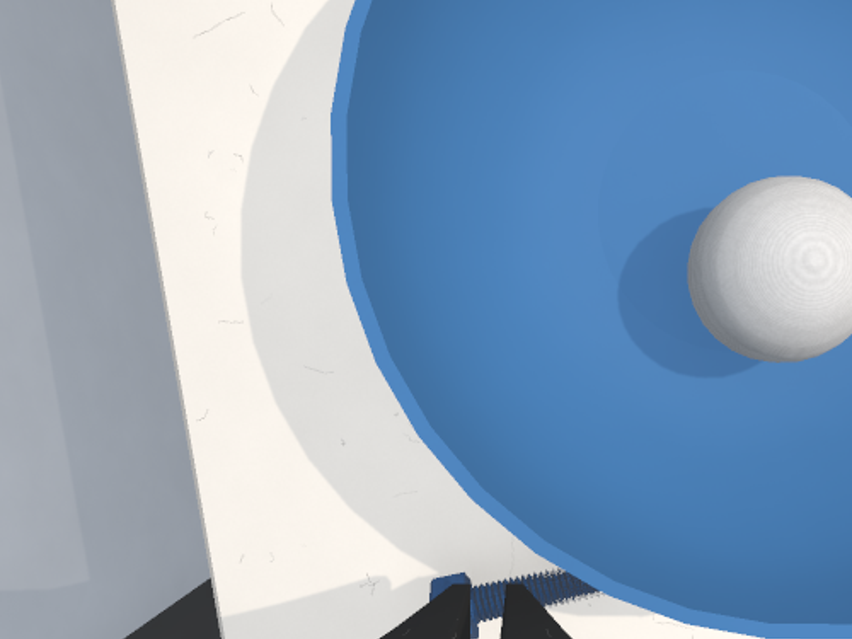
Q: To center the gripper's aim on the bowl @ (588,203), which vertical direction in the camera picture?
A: Up
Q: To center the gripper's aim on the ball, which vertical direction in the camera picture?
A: Up
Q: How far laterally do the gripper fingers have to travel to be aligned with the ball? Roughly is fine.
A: 6 cm to the right
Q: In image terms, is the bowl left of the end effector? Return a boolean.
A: False
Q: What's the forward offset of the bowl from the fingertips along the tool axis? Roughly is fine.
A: 4 cm
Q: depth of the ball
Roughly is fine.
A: 15 cm
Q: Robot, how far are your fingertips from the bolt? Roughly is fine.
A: 3 cm
